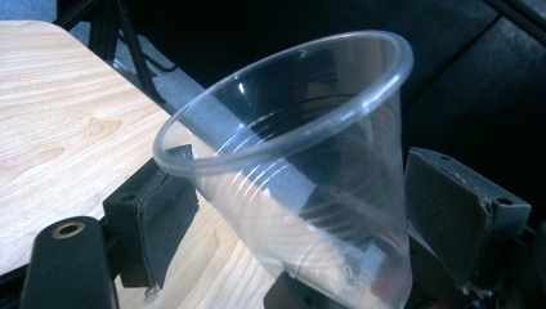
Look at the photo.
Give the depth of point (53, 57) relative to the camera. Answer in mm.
Approximately 324mm
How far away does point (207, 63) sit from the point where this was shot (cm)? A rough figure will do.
Approximately 128cm
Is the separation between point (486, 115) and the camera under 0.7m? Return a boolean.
False
